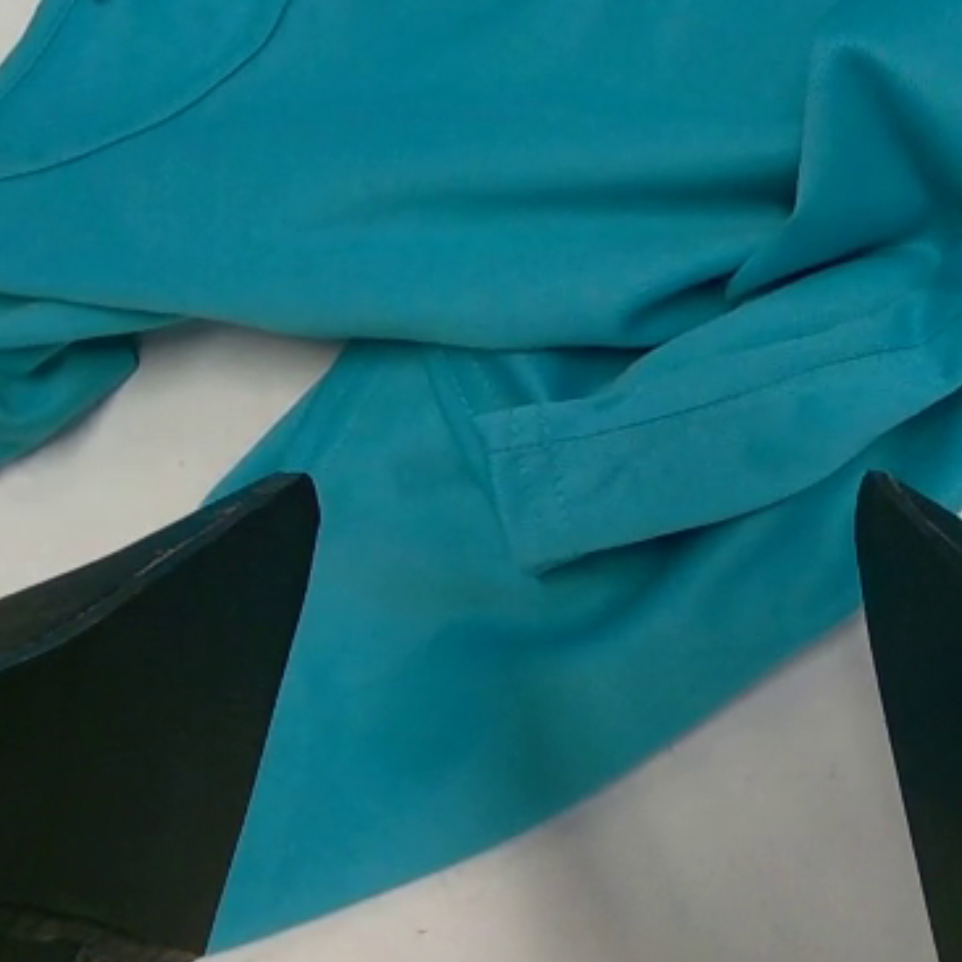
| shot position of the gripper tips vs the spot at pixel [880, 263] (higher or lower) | lower |
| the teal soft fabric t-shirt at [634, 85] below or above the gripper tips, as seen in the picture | above |
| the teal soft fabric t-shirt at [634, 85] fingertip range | 17.2 cm |
